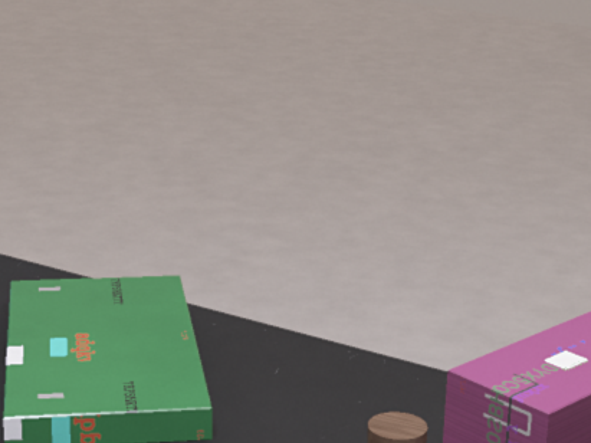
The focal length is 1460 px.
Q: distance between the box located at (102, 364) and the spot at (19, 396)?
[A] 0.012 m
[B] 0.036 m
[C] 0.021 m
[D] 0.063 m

D

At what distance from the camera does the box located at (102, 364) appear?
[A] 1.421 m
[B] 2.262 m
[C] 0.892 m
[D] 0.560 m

C

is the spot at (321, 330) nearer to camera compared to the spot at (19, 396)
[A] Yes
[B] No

B

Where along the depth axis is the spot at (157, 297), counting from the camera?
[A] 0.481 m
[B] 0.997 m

B

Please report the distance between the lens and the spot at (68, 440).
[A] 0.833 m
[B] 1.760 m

A

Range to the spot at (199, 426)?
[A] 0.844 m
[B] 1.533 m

A

